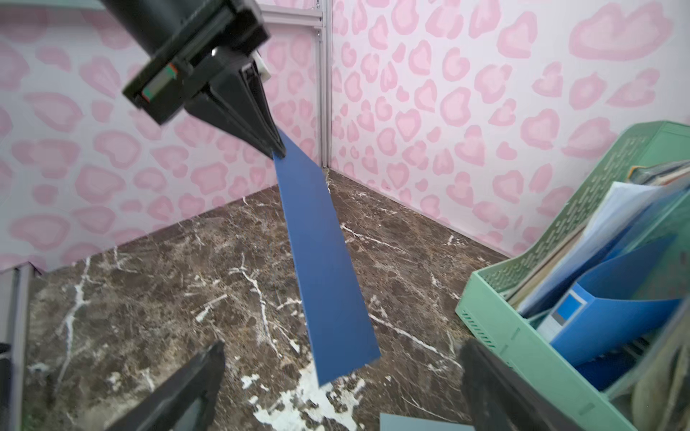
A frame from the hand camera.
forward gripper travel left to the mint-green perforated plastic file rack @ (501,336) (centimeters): 16.4
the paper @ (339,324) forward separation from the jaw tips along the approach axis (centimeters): 5.6
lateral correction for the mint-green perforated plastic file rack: right
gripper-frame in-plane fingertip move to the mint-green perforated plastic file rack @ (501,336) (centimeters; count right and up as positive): (21.4, -19.3)
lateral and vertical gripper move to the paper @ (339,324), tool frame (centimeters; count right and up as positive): (-0.3, -5.0)
